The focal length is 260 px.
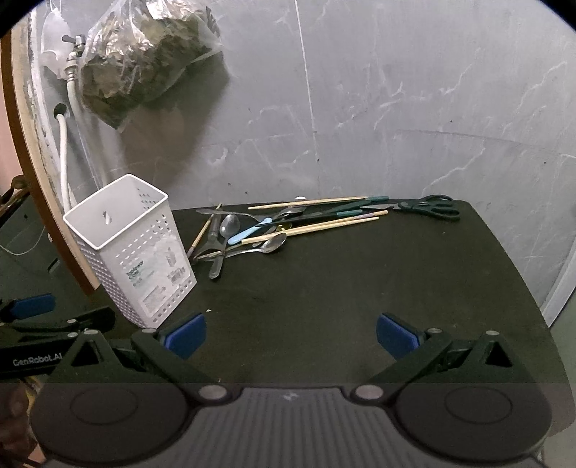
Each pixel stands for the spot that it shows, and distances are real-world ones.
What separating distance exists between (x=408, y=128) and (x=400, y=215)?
16.1cm

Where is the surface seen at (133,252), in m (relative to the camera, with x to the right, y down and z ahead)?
(-0.172, 0.003, 0.259)

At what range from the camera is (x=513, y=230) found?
47.0 cm

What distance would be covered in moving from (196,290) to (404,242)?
1.041ft

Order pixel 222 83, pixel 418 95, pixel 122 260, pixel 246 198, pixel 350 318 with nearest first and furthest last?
1. pixel 122 260
2. pixel 350 318
3. pixel 418 95
4. pixel 222 83
5. pixel 246 198

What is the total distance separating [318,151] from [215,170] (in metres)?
0.22

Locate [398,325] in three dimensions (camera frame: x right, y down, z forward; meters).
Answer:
(0.046, 0.032, 0.104)

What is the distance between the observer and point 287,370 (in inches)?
9.71

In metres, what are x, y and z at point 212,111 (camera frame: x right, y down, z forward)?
(-0.152, -0.269, 0.455)

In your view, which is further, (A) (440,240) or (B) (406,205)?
(B) (406,205)

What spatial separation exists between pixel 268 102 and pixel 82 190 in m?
0.55

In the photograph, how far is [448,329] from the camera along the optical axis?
250 mm

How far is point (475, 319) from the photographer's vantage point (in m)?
0.25

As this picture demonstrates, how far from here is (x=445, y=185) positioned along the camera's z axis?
18.07 inches

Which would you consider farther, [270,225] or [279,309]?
[270,225]

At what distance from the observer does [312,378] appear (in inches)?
9.30

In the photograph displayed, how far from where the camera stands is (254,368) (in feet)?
0.83

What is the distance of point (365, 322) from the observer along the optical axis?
0.28 meters

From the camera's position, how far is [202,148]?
1.656ft

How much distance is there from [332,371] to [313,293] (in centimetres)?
11.1

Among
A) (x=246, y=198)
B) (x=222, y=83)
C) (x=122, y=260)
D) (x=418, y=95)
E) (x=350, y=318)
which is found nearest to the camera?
(x=122, y=260)

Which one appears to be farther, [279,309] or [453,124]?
[453,124]

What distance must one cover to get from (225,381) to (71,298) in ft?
3.17
